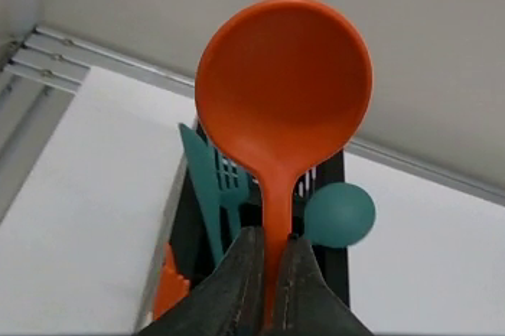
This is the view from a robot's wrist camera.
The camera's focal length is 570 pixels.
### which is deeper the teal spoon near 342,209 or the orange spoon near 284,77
teal spoon

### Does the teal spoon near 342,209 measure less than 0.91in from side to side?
No.

